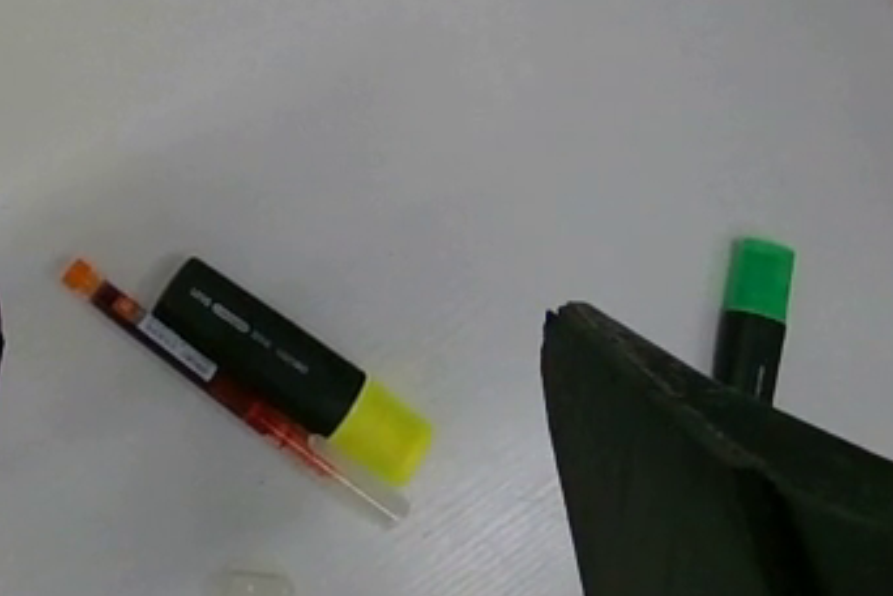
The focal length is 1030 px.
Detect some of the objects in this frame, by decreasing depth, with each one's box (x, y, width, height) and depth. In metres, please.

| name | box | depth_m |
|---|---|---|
| black green highlighter | [713, 238, 81, 165] | 0.414 |
| red pen | [63, 259, 344, 264] | 0.347 |

